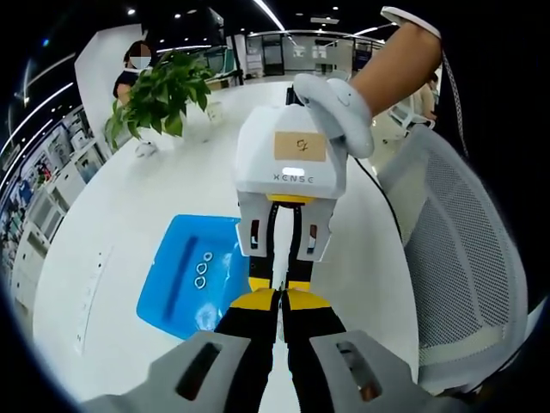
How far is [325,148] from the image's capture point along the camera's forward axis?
0.086 m

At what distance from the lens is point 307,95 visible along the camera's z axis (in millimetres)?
89

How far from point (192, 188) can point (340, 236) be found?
324mm

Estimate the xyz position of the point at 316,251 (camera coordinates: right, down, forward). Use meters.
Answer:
(0.034, 0.040, 0.159)

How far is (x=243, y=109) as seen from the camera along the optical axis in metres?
0.751

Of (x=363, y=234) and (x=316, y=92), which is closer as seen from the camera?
(x=316, y=92)

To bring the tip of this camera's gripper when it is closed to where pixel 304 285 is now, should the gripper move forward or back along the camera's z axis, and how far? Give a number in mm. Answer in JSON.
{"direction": "forward", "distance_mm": 45}

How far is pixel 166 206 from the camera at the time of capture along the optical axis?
343 mm

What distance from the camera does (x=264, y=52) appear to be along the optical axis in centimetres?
405.1

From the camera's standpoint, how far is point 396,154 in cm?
31.3

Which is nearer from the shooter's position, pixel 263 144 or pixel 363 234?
pixel 263 144

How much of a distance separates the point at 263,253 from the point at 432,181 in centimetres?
31.7

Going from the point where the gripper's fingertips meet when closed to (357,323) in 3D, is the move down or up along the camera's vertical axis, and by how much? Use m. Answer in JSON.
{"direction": "down", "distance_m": 0.087}

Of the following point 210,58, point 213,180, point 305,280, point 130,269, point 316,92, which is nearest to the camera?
point 316,92

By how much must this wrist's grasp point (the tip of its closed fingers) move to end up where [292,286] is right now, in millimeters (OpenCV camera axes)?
(9, 17, 46)

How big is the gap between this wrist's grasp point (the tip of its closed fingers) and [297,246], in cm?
5.2

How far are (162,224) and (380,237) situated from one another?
401mm

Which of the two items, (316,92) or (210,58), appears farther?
(210,58)

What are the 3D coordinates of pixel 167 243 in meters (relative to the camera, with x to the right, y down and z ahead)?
(-0.162, 0.051, 0.223)

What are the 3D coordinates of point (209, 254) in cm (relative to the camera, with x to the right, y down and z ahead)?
(-10.8, 7.2, 25.9)

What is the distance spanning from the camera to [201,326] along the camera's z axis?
18.4 cm

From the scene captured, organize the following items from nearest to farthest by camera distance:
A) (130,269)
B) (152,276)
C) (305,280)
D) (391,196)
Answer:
(305,280)
(152,276)
(130,269)
(391,196)

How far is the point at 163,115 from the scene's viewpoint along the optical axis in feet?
1.326

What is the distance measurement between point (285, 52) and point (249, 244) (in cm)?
613.4

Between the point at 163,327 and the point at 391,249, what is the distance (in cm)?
33.3

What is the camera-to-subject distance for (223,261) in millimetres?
251

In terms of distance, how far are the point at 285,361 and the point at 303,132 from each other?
22.8 cm
